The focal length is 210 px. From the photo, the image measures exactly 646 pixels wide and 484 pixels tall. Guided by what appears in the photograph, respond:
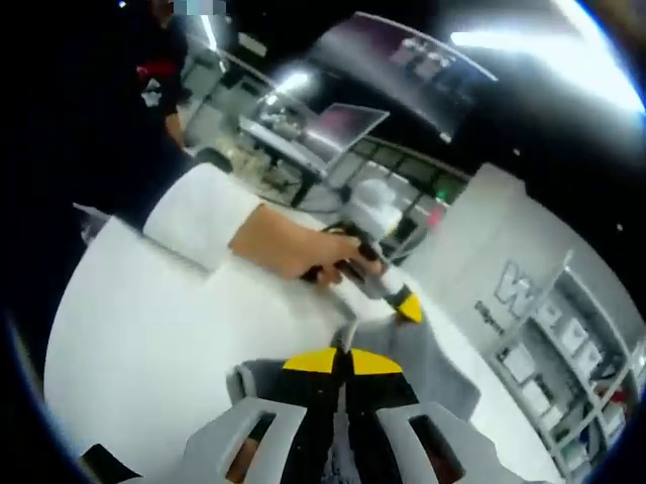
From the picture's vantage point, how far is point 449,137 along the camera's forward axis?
0.46m

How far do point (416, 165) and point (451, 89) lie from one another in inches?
154.03

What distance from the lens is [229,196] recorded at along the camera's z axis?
0.17m

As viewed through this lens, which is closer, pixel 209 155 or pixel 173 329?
pixel 173 329

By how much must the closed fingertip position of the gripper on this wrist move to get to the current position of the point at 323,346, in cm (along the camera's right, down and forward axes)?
(-2.5, 4.5, 8.1)

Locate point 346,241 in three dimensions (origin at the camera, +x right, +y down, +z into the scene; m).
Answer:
(0.011, -0.010, 0.243)

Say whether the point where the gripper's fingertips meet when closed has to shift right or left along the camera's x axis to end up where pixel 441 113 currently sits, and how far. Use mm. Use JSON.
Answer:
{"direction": "right", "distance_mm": 279}

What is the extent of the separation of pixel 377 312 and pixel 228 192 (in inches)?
12.52

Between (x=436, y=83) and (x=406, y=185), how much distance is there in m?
3.77

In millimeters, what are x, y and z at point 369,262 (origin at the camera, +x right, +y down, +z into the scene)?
(38, 14, 248)

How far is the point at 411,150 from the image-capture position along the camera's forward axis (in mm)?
4027

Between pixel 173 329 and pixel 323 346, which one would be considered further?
pixel 323 346

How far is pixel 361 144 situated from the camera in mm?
5143

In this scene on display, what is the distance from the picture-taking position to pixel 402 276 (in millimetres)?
934

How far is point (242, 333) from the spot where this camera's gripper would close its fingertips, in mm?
91

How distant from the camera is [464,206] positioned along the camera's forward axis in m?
2.40

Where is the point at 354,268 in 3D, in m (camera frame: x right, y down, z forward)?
(0.023, 0.024, 0.280)

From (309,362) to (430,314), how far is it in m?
0.72

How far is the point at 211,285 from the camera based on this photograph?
16.7 centimetres

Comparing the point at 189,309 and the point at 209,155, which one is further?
the point at 209,155

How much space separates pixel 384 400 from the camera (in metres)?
0.06

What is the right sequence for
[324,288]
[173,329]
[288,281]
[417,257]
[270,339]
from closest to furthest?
[173,329] → [270,339] → [288,281] → [324,288] → [417,257]

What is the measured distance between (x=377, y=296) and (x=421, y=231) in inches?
102.57

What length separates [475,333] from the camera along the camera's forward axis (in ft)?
6.59

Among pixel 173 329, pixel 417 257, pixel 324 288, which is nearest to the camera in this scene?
pixel 173 329

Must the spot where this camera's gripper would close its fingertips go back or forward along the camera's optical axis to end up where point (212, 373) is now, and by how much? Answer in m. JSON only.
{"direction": "back", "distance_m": 0.024}

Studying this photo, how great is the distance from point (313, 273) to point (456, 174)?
393.8cm
